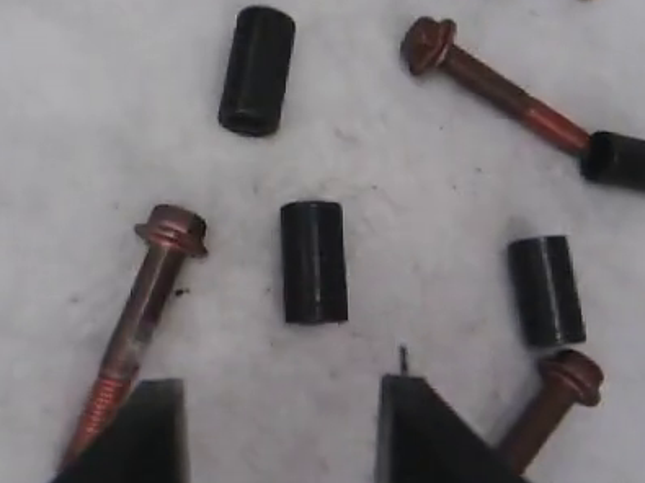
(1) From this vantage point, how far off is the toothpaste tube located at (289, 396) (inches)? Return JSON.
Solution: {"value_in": null}
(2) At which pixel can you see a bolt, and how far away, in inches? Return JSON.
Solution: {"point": [139, 323], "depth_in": 7.9}
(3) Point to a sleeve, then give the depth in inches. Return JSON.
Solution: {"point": [314, 261], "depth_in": 8.6}
